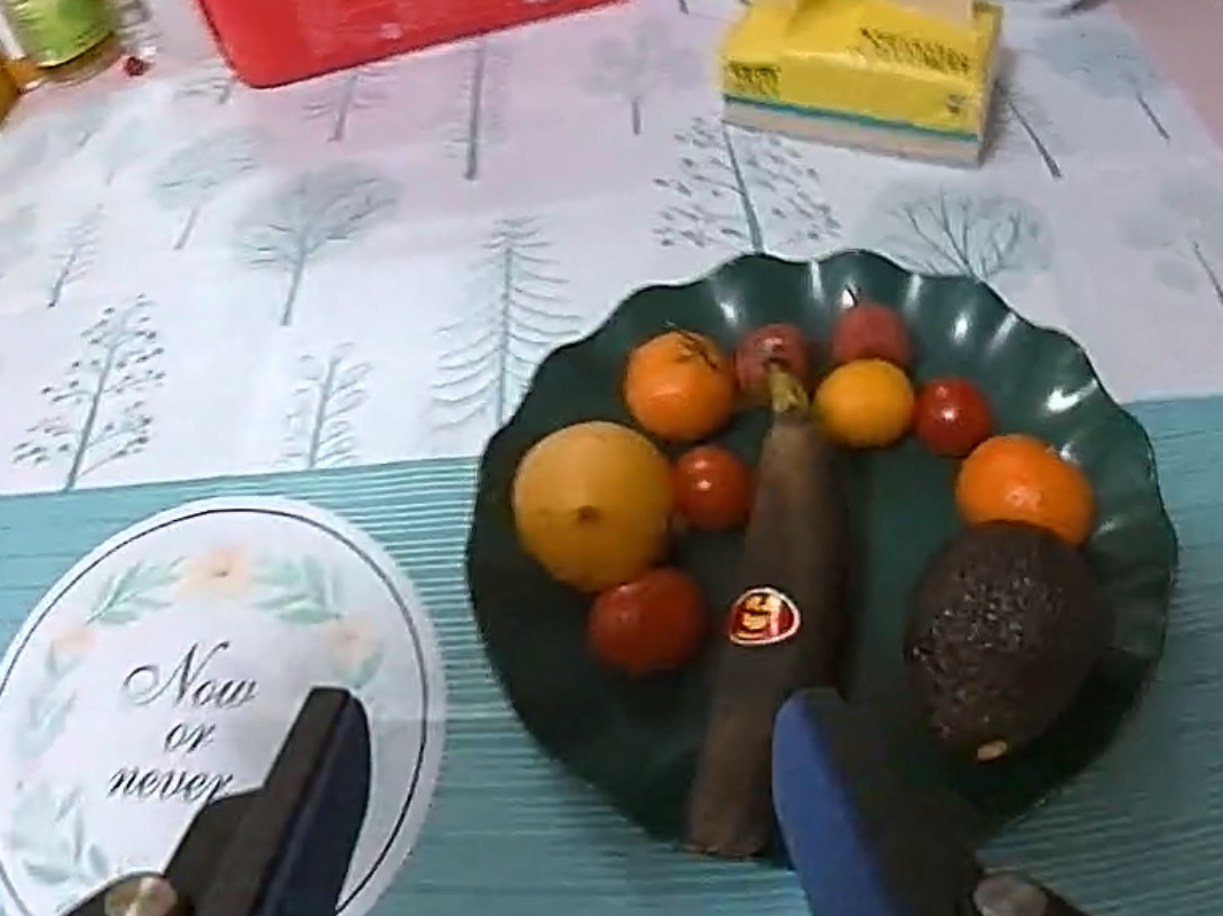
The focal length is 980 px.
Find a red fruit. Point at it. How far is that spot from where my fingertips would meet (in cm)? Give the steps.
Where the fingertips would meet: pixel (579, 723), depth ≈ 12.9 cm
Red fruit: pixel (642, 628), depth ≈ 29.7 cm
Forward = object depth − fingertip depth = 29.7 − 12.9 = 16.8 cm
Right of the fingertips ≈ 2.1 cm
Down from the fingertips ≈ 1.7 cm
Straight-line distance = √(forward² + right² + down²) = √(16.8² + 2.1² + 1.7²) = 17.0 cm
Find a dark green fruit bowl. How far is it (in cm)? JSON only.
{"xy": [615, 729], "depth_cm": 29.2}
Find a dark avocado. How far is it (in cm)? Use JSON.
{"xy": [1008, 621], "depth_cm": 24.6}
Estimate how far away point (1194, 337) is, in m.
0.36
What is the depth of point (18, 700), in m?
0.35
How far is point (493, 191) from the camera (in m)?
0.49
